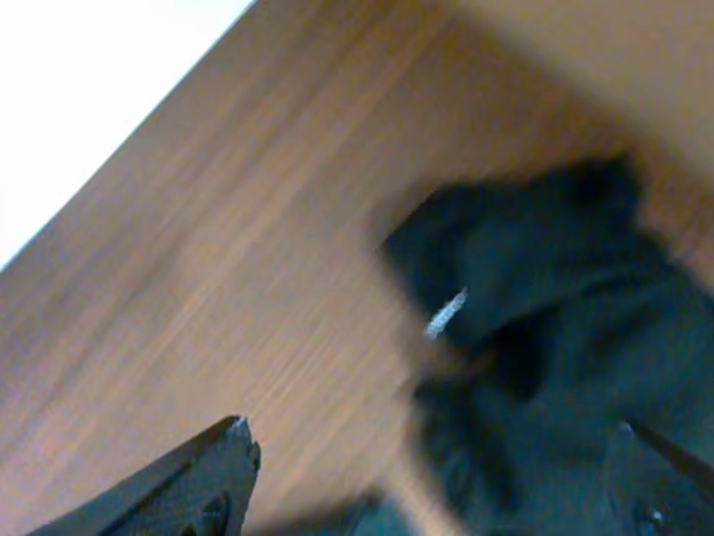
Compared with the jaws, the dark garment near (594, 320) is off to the right.
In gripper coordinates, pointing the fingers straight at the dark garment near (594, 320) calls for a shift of 9.3cm right and 7.1cm down.
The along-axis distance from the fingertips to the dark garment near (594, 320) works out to 16.7cm.
